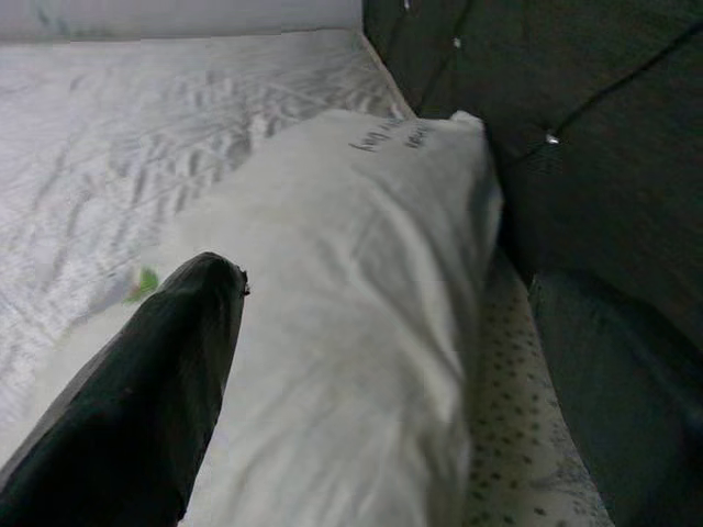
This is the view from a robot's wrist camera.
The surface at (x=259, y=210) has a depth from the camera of 40 cm.
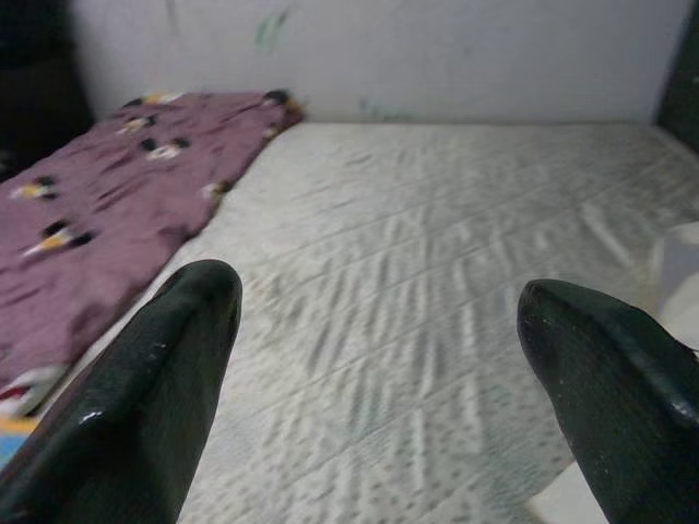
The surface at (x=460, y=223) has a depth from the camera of 88 cm.
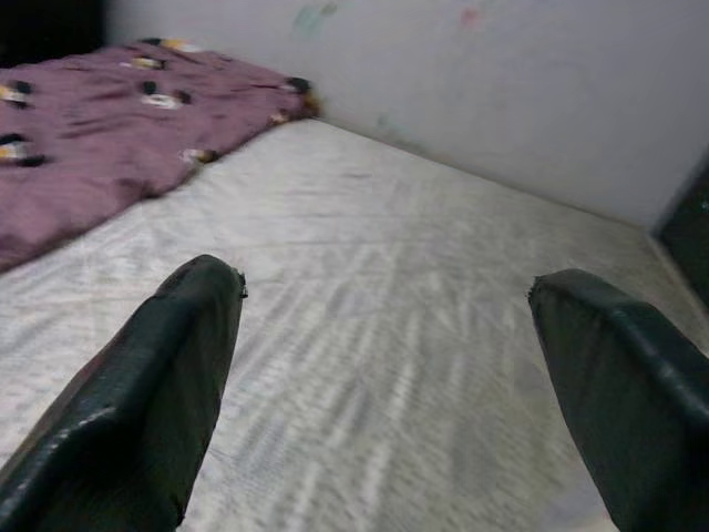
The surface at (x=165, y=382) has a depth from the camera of 6 cm.
